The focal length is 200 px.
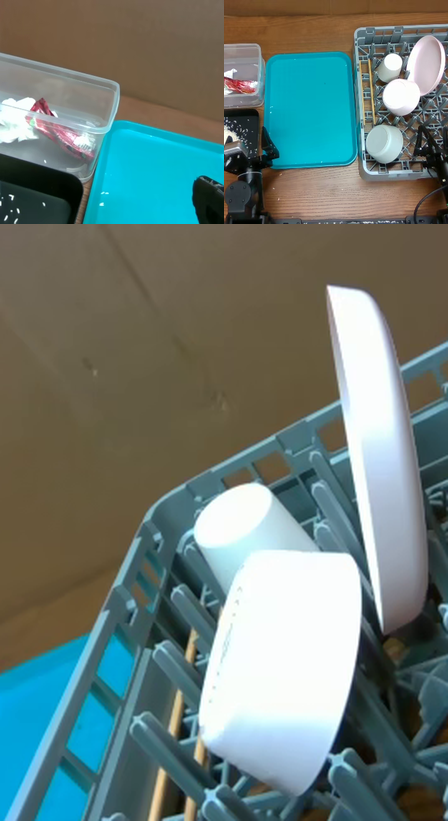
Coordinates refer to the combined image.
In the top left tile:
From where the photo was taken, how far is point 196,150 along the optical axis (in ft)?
1.47

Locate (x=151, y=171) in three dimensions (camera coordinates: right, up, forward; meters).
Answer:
(0.068, -0.105, 0.356)

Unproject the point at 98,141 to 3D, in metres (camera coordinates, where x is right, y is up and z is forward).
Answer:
(-0.018, -0.038, 0.259)

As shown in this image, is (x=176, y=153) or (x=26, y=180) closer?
(x=26, y=180)

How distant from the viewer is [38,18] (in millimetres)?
572

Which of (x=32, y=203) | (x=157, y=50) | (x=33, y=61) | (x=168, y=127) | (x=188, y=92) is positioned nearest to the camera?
(x=32, y=203)

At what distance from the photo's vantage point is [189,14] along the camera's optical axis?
507 millimetres

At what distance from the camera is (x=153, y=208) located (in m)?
0.29

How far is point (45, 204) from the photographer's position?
0.25 metres

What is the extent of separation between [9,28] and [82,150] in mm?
526

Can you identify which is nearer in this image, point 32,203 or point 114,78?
point 32,203

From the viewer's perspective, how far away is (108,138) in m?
0.40

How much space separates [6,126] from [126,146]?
223 mm

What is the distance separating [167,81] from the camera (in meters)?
0.60

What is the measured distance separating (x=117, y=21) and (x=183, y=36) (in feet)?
0.58

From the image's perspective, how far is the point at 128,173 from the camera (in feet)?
1.11

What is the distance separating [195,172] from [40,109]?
0.30m

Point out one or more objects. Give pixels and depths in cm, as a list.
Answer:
- brown cardboard wall (147, 50): 56.4 cm
